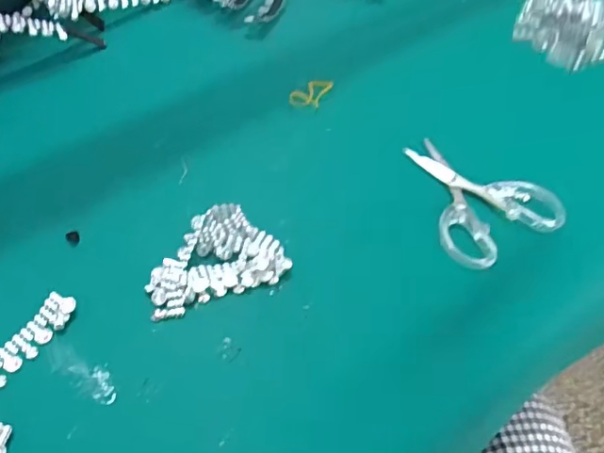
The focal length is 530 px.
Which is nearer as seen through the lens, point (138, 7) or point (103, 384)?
point (103, 384)

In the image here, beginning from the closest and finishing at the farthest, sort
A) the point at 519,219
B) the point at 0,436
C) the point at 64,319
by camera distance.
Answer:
1. the point at 0,436
2. the point at 64,319
3. the point at 519,219

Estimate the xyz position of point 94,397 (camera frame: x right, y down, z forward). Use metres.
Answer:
(-0.121, 0.101, 0.289)

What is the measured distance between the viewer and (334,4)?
0.551 m

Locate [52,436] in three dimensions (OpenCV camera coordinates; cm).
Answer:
(-14.0, 11.8, 27.1)

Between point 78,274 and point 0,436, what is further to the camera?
point 78,274

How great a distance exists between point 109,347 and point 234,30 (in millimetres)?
339

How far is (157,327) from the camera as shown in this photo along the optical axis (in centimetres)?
32.2

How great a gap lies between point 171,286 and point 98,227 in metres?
0.078

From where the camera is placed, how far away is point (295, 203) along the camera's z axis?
0.397 meters

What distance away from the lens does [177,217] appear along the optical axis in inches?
14.71

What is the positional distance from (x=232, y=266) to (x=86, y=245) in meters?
0.104

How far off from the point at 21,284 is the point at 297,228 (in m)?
0.194

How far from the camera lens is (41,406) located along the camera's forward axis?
278 millimetres

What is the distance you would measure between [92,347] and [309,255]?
6.19 inches

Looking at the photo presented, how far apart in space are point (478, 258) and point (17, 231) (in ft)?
1.053

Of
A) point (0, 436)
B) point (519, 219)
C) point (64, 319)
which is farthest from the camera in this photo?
point (519, 219)

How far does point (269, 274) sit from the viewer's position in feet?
1.149

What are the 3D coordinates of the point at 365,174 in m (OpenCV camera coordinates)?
(0.045, -0.038, 0.424)

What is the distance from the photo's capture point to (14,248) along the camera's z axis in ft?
1.121

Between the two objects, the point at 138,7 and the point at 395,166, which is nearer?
the point at 395,166

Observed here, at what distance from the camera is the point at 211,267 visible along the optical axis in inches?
13.68

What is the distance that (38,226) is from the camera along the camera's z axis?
14.05 inches
